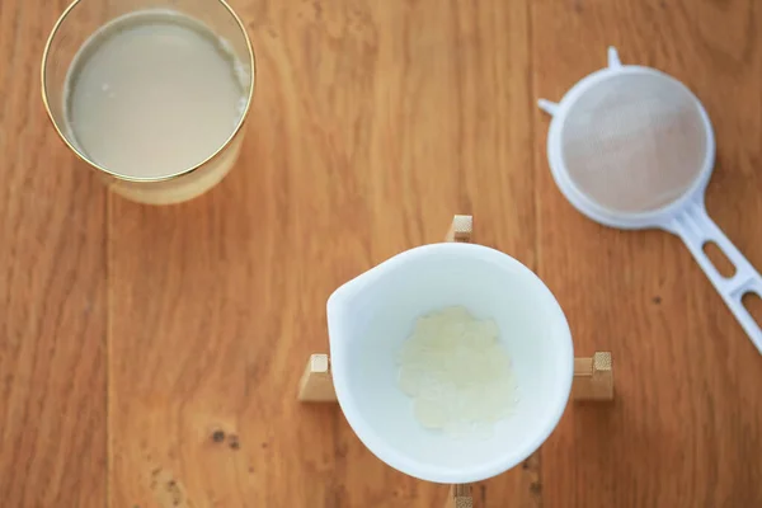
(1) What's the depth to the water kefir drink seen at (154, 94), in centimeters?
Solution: 61.8 cm
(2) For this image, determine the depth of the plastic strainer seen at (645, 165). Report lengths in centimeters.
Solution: 65.0 cm
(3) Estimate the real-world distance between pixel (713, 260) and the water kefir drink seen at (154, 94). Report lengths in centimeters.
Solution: 24.9 cm
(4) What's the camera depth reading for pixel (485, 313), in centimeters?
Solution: 60.2 cm
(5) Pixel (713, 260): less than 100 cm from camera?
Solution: yes
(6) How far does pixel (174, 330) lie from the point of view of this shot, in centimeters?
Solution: 63.7 cm
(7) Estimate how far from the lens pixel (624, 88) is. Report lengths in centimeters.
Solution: 65.2 cm
